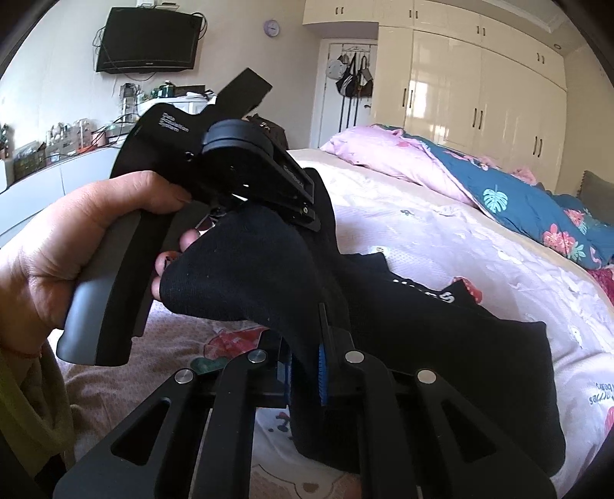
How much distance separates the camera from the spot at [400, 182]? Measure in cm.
93.5 cm.
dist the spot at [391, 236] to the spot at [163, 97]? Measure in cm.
154.7 cm.
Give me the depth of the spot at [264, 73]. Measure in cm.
193.0 cm.
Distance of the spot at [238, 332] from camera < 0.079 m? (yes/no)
No.
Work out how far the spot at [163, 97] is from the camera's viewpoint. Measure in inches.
41.0 in.
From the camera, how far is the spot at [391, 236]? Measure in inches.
15.9 in.
